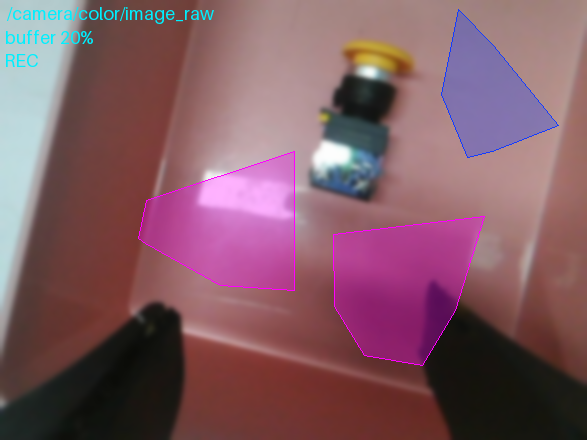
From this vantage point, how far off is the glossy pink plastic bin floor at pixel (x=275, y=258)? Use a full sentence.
The camera sees the glossy pink plastic bin floor at pixel (x=275, y=258) at a depth of 10.2 in.

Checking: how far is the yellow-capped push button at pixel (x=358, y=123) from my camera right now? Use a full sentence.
Looking through the camera, the yellow-capped push button at pixel (x=358, y=123) is about 9.0 in away.

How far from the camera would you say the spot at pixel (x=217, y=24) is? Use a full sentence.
The photo places the spot at pixel (x=217, y=24) at a depth of 10.4 in.

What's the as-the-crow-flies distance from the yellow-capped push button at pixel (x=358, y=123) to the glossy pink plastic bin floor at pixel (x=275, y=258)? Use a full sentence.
The distance of the yellow-capped push button at pixel (x=358, y=123) from the glossy pink plastic bin floor at pixel (x=275, y=258) is about 3.5 in.

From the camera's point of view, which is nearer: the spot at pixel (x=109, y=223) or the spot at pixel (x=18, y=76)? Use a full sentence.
Comparing how far the spot at pixel (x=109, y=223) and the spot at pixel (x=18, y=76) are from the camera, the nearer is the spot at pixel (x=109, y=223).

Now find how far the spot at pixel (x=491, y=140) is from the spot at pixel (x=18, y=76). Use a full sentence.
A string stretched from the spot at pixel (x=18, y=76) to the spot at pixel (x=491, y=140) would measure 11.0 in.

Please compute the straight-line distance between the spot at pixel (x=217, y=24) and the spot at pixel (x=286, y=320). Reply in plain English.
Straight-line distance, the spot at pixel (x=217, y=24) to the spot at pixel (x=286, y=320): 6.9 in.

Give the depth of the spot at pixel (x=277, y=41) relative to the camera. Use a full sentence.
The range from the camera to the spot at pixel (x=277, y=41) is 10.3 in.

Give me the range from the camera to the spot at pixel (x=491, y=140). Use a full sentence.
From the lens, the spot at pixel (x=491, y=140) is about 10.0 in away.

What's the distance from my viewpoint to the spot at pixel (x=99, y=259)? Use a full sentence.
The camera sees the spot at pixel (x=99, y=259) at a depth of 8.8 in.

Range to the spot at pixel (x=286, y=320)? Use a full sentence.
Measured from the camera, the spot at pixel (x=286, y=320) is 10.2 in away.

